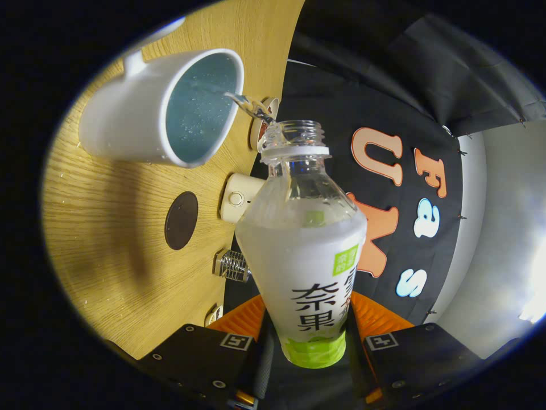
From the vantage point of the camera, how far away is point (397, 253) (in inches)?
28.11

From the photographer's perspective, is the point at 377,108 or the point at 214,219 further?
the point at 377,108

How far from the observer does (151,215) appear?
0.184 m

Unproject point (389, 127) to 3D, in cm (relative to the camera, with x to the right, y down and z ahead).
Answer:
(57.4, -47.9, 75.1)

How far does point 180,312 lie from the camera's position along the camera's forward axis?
0.255 metres

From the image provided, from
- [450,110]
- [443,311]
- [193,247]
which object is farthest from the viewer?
[443,311]

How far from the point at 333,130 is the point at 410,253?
0.794 meters

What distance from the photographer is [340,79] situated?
72.8 cm

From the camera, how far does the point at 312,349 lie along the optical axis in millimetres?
91

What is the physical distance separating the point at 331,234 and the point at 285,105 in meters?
0.857

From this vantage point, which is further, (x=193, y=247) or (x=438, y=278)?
(x=438, y=278)

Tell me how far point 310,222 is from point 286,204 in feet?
0.043

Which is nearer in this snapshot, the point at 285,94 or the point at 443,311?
the point at 285,94

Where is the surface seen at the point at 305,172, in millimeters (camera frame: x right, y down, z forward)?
(13, -16, 78)

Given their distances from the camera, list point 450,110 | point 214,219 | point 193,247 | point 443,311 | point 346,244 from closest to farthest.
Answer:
1. point 346,244
2. point 193,247
3. point 214,219
4. point 450,110
5. point 443,311

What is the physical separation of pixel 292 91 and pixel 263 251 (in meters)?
0.949

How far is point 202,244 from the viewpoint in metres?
0.356

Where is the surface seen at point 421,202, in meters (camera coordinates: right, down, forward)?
(0.761, -0.025, 0.744)

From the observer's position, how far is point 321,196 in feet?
0.240

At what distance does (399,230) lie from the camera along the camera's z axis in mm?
718

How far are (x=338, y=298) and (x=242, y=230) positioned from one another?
59mm

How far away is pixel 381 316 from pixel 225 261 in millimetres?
439

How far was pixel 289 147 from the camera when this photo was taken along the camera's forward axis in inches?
2.90
